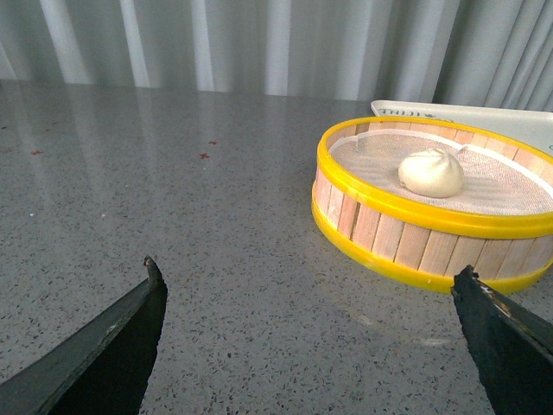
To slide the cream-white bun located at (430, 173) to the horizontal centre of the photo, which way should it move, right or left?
left
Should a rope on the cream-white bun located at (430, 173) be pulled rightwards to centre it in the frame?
no
